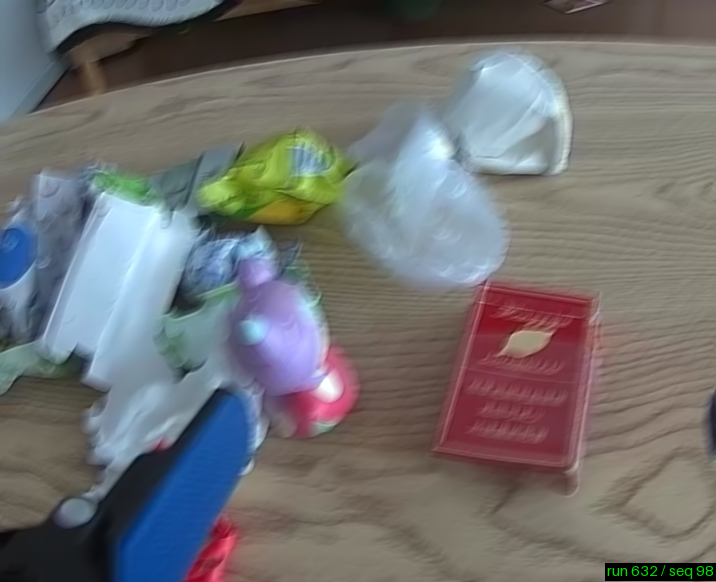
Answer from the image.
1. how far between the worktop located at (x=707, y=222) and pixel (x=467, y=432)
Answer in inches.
7.6 inches
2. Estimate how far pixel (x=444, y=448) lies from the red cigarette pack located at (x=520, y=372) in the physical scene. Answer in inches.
1.8 inches
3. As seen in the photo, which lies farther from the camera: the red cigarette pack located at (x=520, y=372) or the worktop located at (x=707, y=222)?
the worktop
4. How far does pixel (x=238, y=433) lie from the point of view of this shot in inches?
4.4 inches
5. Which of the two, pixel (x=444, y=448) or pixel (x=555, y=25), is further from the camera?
pixel (x=555, y=25)
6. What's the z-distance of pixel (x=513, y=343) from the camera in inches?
9.0 inches
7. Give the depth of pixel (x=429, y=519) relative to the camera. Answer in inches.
8.4 inches
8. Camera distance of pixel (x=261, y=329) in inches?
7.6 inches
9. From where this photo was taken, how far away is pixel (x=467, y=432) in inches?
8.3 inches
